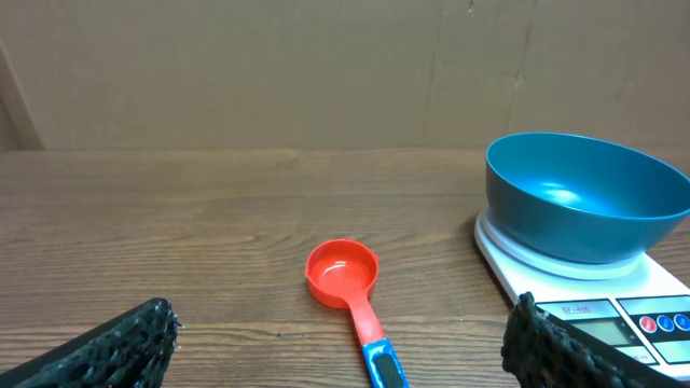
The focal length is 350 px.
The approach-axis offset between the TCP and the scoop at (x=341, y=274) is 0.19 m.
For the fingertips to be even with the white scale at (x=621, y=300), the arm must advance 0.15 m.
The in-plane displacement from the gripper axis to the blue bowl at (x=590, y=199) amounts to 0.26 m to the right and 0.10 m down.
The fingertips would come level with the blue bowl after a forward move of 0.27 m.
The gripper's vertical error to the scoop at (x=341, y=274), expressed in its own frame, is 0.14 m down.
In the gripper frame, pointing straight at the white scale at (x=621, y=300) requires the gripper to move down.
